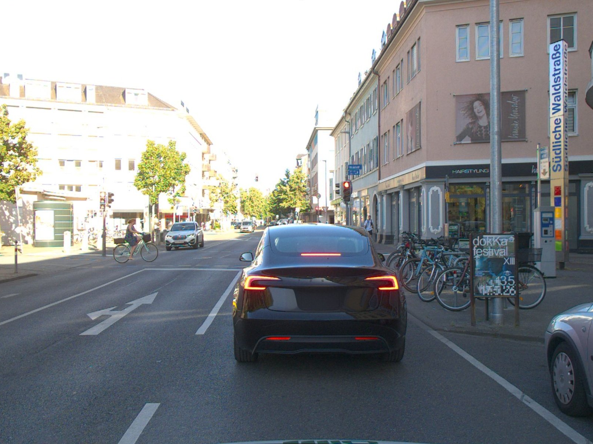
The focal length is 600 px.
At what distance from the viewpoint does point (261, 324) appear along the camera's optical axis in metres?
5.79

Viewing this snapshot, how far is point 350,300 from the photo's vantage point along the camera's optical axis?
5.68 metres

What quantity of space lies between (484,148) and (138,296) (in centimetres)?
1891

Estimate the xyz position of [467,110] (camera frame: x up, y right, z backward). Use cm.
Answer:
(478, 766, -2680)

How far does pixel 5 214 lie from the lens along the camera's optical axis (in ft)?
131

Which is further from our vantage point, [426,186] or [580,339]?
[426,186]

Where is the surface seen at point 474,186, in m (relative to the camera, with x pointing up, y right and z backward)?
(1.58, 8.24, -27.63)

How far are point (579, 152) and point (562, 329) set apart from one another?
22838mm

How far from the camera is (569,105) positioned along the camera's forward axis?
1711 cm

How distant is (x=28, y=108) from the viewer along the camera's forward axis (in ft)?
252

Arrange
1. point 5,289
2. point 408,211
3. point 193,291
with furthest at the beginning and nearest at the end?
point 408,211, point 5,289, point 193,291

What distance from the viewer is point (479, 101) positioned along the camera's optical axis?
26.6 m

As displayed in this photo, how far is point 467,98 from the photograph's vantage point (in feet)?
87.8

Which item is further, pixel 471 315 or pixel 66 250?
pixel 66 250

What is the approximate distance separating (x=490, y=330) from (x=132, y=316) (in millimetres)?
5390

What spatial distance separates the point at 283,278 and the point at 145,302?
615 cm

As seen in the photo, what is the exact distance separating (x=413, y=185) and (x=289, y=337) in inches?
1006

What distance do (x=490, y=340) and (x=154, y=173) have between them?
3944 centimetres

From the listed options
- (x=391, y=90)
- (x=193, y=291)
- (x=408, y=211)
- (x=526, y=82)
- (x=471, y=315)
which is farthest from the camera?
(x=391, y=90)

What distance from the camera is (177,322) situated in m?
9.01

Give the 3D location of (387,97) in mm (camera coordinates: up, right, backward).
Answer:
(7348, 5629, -36809)

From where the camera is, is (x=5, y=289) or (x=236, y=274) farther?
(x=236, y=274)

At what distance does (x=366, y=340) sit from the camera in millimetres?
5695
